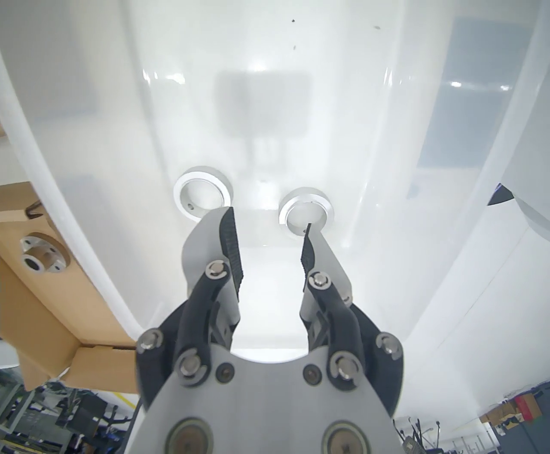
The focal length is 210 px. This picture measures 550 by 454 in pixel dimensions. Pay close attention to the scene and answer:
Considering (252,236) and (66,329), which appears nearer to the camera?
(252,236)

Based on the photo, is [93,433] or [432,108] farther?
[93,433]

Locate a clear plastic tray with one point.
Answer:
[64,192]

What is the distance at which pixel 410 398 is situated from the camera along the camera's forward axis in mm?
2258

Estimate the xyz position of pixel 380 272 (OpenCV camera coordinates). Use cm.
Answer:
(13.2, 5.0, 24.0)

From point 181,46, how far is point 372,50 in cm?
12.6

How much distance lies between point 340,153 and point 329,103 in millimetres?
38

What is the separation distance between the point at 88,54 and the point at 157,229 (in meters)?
0.15

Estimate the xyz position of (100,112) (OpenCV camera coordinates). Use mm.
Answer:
(-130, -91, 150)

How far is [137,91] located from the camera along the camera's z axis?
0.14 metres

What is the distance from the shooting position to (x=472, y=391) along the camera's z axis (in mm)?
2190

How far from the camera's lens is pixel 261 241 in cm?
21.5

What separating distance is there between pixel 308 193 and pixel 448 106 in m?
0.12

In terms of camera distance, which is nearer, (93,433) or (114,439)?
(93,433)

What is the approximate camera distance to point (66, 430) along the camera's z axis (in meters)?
2.05

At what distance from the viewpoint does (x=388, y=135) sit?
156mm

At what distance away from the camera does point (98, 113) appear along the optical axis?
150mm

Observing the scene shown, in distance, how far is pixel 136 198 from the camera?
0.19 meters
